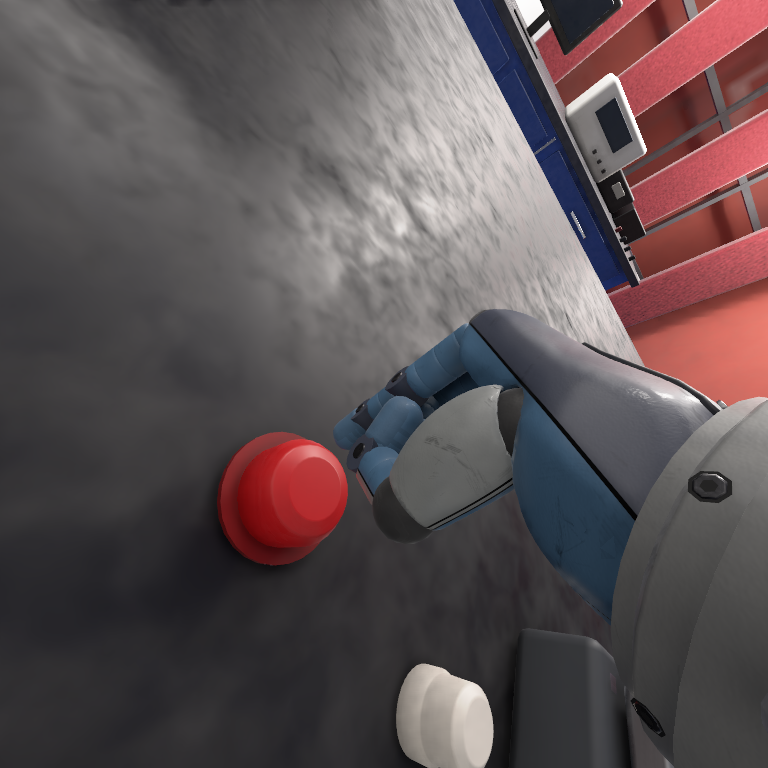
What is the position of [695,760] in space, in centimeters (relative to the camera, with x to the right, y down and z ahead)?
(3.1, 3.8, 3.6)

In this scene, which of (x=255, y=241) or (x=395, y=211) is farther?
(x=395, y=211)

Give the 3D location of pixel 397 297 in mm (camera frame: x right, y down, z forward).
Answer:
(13, -82, 339)

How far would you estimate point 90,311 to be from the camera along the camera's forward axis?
160 millimetres

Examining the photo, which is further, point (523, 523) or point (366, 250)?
point (523, 523)

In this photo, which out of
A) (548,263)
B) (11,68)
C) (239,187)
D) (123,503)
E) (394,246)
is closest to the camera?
(123,503)

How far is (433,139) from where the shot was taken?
0.542 meters

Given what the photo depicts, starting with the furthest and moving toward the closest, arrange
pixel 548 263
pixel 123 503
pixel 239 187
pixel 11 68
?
pixel 548 263 > pixel 239 187 > pixel 11 68 > pixel 123 503

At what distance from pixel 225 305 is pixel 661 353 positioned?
219.96 inches

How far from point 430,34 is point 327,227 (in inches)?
28.48

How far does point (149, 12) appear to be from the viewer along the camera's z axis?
234 millimetres

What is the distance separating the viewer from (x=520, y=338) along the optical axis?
92 millimetres

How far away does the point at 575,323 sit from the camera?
0.842 meters

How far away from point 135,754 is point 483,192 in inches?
29.51

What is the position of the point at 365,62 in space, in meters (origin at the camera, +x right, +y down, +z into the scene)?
(-0.023, -0.407, 0.453)

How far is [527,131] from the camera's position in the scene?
2.519m

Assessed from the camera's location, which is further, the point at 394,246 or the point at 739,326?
the point at 739,326

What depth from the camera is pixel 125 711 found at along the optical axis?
12.9 cm

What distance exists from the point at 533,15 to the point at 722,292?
3.574 m

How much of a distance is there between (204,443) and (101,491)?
0.143 feet

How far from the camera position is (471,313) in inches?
17.56

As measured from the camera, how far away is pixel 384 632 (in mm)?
216

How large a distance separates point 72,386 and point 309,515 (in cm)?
11.3
